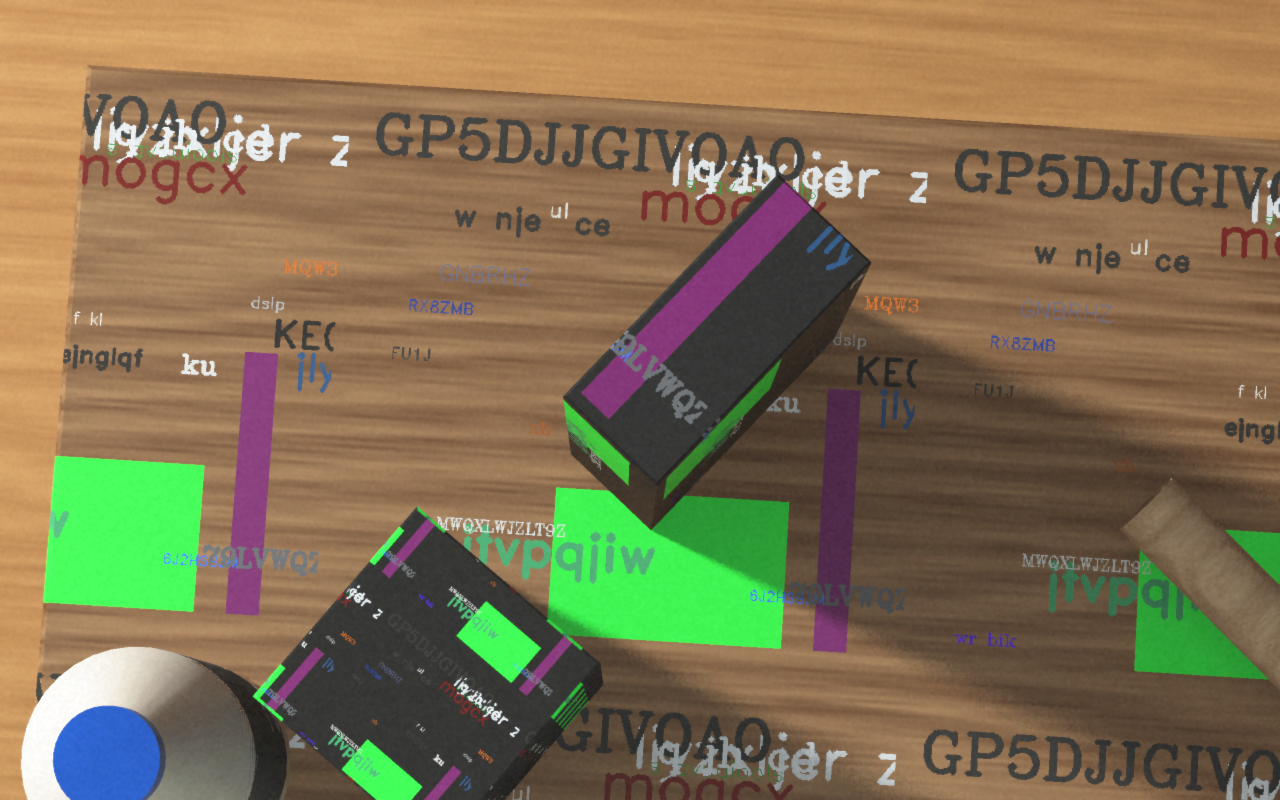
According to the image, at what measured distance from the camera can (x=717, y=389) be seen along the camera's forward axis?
99.6 centimetres

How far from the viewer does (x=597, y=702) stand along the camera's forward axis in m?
1.16

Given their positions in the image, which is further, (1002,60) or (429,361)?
(1002,60)

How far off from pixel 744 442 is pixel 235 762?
0.774 ft

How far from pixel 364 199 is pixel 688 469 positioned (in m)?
0.18

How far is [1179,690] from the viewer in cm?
116.4

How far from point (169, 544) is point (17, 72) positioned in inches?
29.67

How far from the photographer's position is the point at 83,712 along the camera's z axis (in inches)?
38.16

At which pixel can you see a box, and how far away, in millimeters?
(431, 675), 957 millimeters

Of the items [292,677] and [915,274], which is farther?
[915,274]

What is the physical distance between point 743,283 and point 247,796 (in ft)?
0.71

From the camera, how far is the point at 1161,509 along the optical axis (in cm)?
114.6

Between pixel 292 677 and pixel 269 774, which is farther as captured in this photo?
pixel 269 774

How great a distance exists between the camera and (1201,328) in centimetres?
117.8

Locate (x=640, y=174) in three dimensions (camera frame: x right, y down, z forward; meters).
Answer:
(0.000, -0.077, 1.182)

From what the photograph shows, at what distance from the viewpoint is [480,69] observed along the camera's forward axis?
6.124 ft

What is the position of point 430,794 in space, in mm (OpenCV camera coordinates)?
(-58, 109, 953)

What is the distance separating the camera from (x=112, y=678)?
39.81 inches
